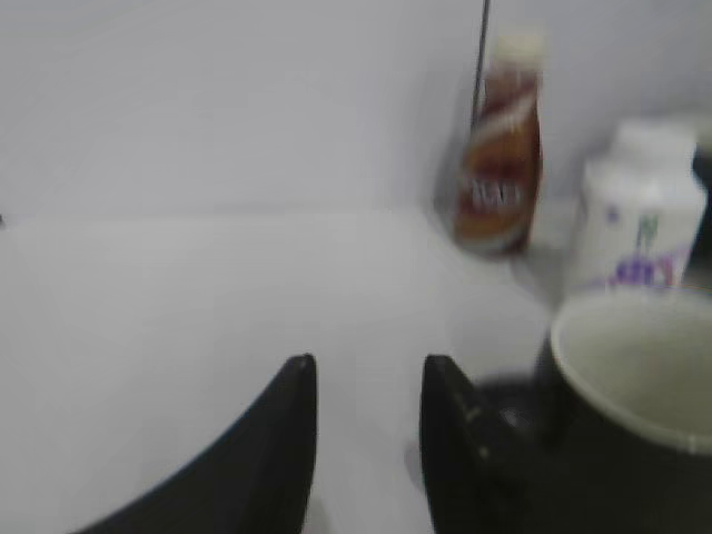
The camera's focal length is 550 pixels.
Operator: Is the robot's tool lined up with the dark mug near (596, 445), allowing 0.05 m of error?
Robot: no
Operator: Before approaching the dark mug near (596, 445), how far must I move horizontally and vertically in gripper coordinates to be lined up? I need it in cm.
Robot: Shift 7.7 cm to the right and 5.4 cm down.
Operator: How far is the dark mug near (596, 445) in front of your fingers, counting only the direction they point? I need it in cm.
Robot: Roughly 4.7 cm ahead of the tips.
